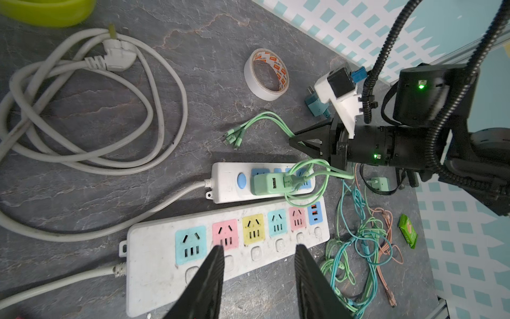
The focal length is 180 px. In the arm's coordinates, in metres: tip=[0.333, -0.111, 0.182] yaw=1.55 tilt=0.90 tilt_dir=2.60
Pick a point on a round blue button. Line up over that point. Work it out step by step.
Round blue button: pixel (241, 177)
Spot straight below the gripper: (196, 230)
Error right in the picture ≈ 0.057 m
Error up in the picture ≈ 0.062 m
Picture right, in the arm's axes = (cos(yaw), sin(yaw)) = (cos(1.55), sin(1.55)) = (0.021, 1.000)
Picture up, in the arm's axes = (-sin(yaw), cos(yaw)) = (-1.000, 0.021)
Move = error right × picture right + error up × picture up = 0.057 × (0.021, 1.000) + 0.062 × (-1.000, 0.021) = (-0.061, 0.058) m
Target = tip + move = (0.333, -0.111) + (-0.061, 0.058) = (0.272, -0.053) m
Length of the move = √((-0.061)² + 0.058²) = 0.084 m
Already lined up (within 0.02 m)? 0.084 ≥ 0.02, so no
